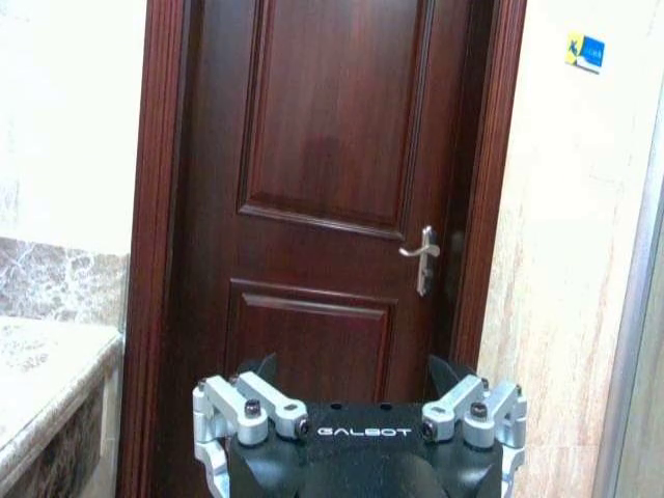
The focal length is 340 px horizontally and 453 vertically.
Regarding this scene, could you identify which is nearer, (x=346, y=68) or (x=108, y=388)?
(x=108, y=388)

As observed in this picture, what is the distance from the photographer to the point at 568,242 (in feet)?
3.045

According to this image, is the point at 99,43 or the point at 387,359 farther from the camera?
the point at 387,359

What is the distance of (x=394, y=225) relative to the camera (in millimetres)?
913

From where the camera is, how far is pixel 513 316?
90.6cm

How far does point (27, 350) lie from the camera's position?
555 millimetres

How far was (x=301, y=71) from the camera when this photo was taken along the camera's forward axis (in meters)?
0.825

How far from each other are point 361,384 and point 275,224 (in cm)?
40.4

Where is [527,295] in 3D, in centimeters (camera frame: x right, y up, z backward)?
(51.1, -8.5, -91.1)

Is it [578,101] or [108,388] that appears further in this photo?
[578,101]

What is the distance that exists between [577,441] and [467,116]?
78.2 cm

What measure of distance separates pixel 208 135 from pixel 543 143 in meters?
0.850

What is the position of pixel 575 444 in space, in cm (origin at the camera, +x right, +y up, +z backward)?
(69.5, -42.2, -98.8)

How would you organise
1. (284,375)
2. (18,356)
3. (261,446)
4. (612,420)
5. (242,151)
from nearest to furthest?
(261,446), (18,356), (242,151), (284,375), (612,420)

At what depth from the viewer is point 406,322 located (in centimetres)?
94.4

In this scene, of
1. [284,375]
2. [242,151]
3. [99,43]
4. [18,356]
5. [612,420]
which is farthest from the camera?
[612,420]

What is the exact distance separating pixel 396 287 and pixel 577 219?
51.9cm

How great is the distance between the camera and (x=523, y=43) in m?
0.855

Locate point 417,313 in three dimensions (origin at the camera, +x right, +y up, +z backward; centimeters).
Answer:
(22.3, -12.8, -94.9)

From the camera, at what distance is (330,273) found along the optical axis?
0.883 meters

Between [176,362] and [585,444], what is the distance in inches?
45.60

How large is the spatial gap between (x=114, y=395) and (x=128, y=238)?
0.830 ft

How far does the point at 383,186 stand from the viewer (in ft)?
2.944
